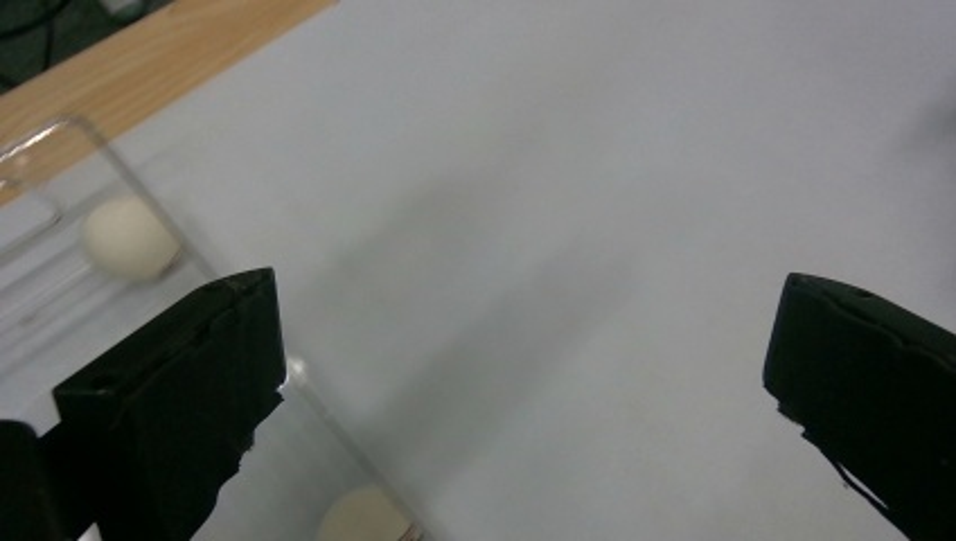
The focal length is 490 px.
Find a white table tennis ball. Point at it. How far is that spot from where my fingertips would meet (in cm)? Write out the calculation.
Where the fingertips would meet: pixel (519, 303), depth: about 11.4 cm
White table tennis ball: pixel (131, 244), depth: about 21.6 cm
Ahead = object depth - fingertip depth = 21.6 - 11.4 = 10.2 cm
Right of the fingertips: about -16.3 cm
Down from the fingertips: about -1.9 cm
Total distance = sqrt(ahead^2 + right^2 + down^2) = sqrt(10.2^2 + (-16.3)^2 + (-1.9)^2) = 19.3 cm
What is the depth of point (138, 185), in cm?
26.2
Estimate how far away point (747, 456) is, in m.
0.23
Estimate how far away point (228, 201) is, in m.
0.26
